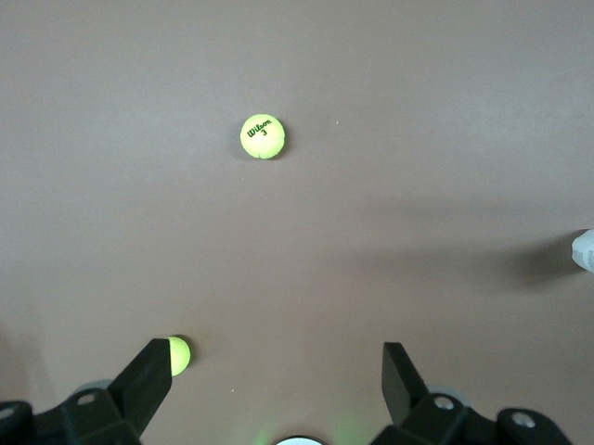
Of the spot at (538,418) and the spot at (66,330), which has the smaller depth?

The spot at (538,418) is nearer.

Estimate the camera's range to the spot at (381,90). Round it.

Depth: 58cm.

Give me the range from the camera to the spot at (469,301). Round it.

Roughly 64cm from the viewpoint.

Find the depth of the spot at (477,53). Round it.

About 57cm.

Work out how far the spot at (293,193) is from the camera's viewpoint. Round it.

It's roughly 61cm from the lens.

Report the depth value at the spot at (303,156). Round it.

It's about 60cm away.

